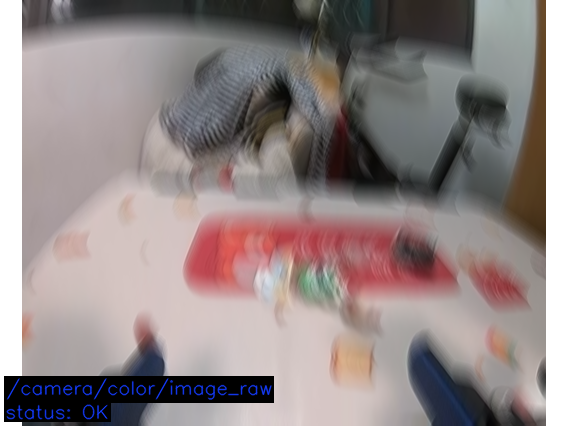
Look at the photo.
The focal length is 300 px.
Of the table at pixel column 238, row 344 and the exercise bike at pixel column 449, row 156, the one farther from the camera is the exercise bike.
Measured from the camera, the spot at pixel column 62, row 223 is 86.7 cm away.
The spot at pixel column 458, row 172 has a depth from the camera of 123.1 cm.
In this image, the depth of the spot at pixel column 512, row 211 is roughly 65.8 cm.
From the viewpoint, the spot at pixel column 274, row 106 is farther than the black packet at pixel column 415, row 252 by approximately 50.0 cm.
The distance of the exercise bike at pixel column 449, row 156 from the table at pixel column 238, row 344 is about 106.7 cm.
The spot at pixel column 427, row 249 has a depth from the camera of 40.8 cm.
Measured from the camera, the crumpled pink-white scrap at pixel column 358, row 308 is 29.2 cm away.
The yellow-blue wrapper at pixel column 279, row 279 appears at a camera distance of 35.3 cm.
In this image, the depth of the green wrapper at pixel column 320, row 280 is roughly 33.2 cm.
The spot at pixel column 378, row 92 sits 140.7 cm from the camera.
